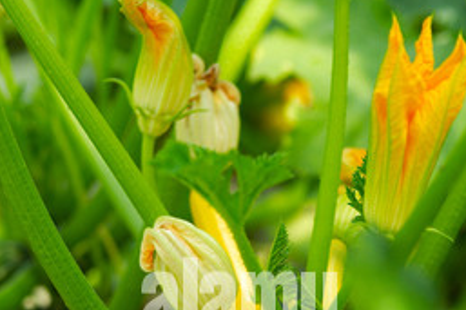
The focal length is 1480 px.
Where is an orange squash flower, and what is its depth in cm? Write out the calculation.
Location: (410, 124)
Endpoints: (381, 229), (430, 19)
Size in pixels = sqrt((430 - 381)^2 + (229 - 19)^2) = 216 px
True size ≈ 12.8 cm
Distance from the camera = focal length * true size / size in pixels = 1480 * 12.8 / 216 = 87.7 cm
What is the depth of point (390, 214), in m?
0.891
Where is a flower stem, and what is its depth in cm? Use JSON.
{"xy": [334, 106], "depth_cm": 91.4}
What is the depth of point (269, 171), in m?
0.848
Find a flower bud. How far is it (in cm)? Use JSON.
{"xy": [158, 60], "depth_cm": 94.9}
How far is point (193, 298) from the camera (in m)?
0.892
